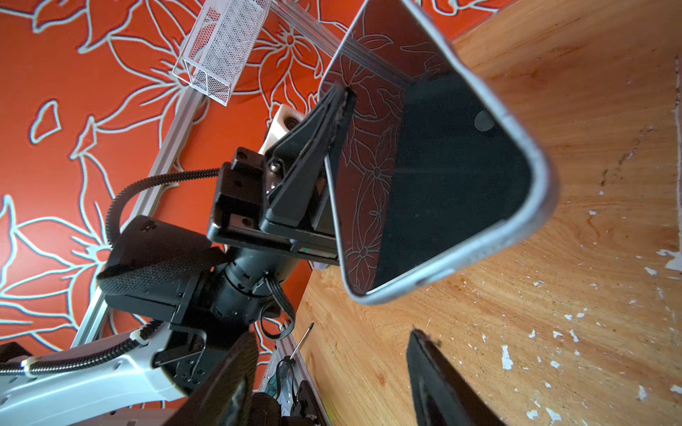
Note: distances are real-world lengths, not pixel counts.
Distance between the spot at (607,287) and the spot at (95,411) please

44.3 cm

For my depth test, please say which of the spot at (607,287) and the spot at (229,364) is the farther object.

The spot at (607,287)

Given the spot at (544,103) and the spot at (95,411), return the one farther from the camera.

The spot at (544,103)

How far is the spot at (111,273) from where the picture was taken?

15.7 cm

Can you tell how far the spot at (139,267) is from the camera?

16.2 cm

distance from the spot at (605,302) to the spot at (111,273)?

36.6 cm

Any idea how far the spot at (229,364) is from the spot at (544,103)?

39.5 cm

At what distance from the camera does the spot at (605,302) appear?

19.1 cm

